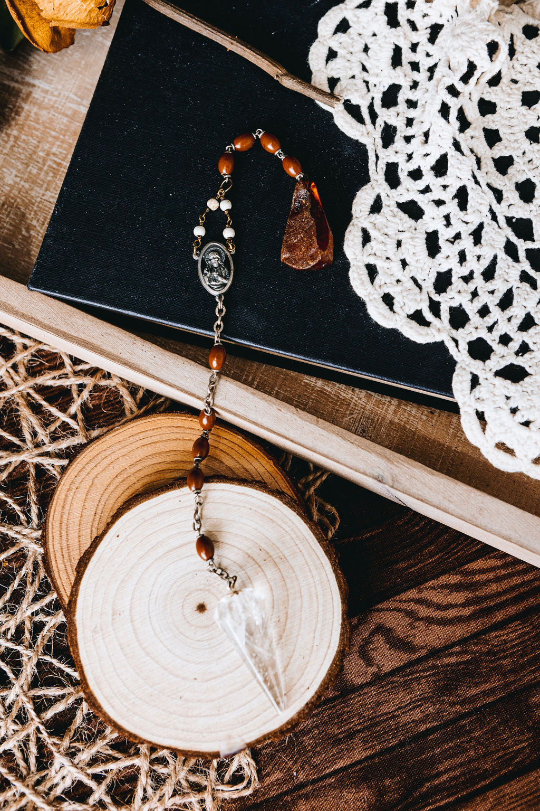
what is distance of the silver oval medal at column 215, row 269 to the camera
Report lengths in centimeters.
About 22.8 centimeters.
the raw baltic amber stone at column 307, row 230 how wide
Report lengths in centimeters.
Best guess: 1.5 centimeters.
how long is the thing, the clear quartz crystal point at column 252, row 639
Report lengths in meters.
Best guess, 0.042 meters.
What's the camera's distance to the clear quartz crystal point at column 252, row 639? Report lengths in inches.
Close to 8.6 inches.
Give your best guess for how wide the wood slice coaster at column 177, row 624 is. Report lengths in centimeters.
Just about 9.4 centimeters.
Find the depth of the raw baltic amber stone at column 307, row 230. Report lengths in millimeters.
It's 219 millimeters away.
